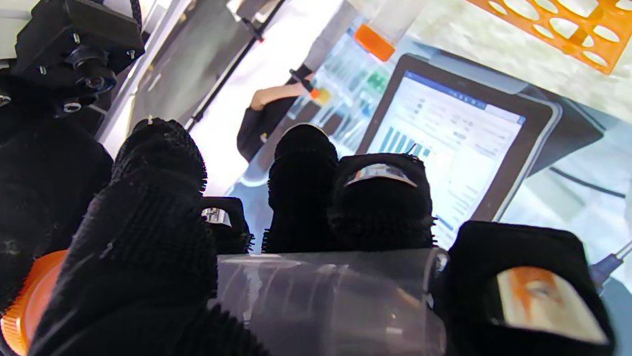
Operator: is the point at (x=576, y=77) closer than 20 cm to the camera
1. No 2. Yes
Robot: 1
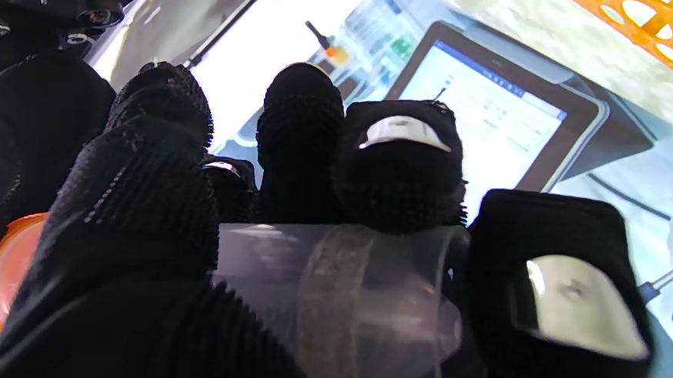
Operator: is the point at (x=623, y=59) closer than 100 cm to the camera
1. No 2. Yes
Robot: 2
